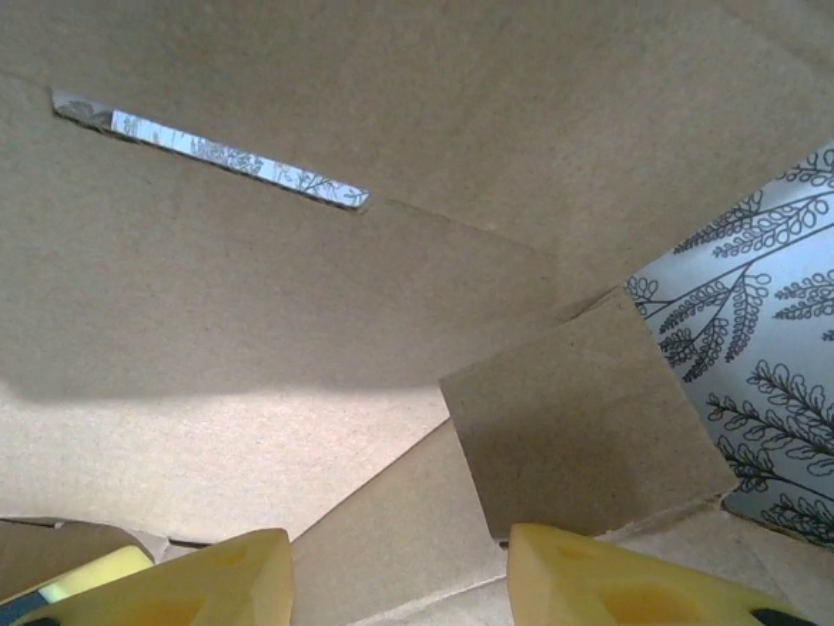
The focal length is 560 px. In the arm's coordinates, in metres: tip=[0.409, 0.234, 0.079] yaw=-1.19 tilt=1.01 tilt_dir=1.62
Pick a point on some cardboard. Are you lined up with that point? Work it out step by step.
Cardboard: at (583, 438)
Going straight down, the gripper lands at: (487, 521)
Offset right in the picture ≈ 0.014 m
Offset up in the picture ≈ 0.018 m
Picture right, in the arm's axes = (cos(yaw), sin(yaw)) = (cos(-1.19), sin(-1.19)) = (0.372, -0.928)
Picture up, in the arm's axes = (-sin(yaw), cos(yaw)) = (0.928, 0.372)
Move = offset right · picture right + offset up · picture up = 0.014 · (0.372, -0.928) + 0.018 · (0.928, 0.372) = (0.022, -0.006) m
New position = tip + move = (0.409, 0.234) + (0.022, -0.006) = (0.431, 0.228) m
Length of the move = √(0.022² + (-0.006)²) = 0.023 m
Lined up (within 0.02 m)? 0.023 ≥ 0.02, so no
